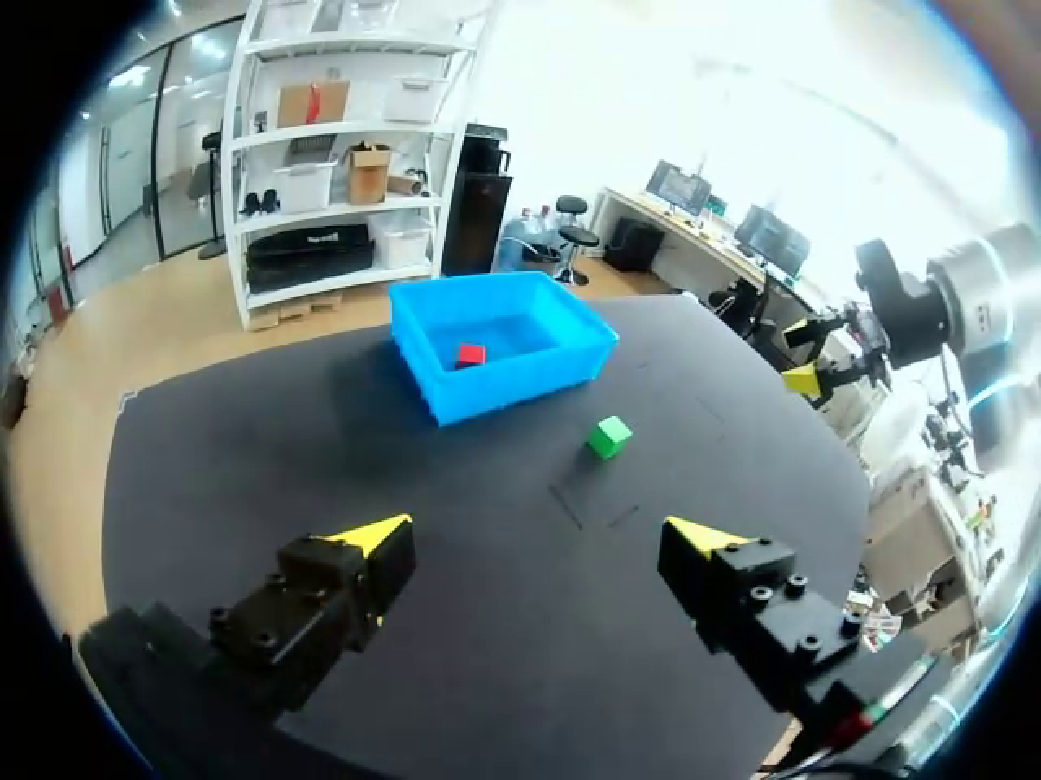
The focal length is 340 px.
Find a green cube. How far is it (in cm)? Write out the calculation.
Position in the image: (609, 437)
Opposite edges: (595, 451), (624, 423)
Apparent size = sqrt((624 - 595)**2 + (451 - 423)**2) = 40 px
True size ~ 4.2 cm
Depth = focal length * true size / apparent size = 340 * 4.2 / 40 = 35.7 cm
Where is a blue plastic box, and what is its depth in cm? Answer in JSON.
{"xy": [570, 332], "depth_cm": 45.0}
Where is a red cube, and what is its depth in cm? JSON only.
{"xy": [472, 353], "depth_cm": 36.0}
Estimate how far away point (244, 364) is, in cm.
30.1
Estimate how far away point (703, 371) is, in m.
0.546
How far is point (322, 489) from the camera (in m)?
0.244
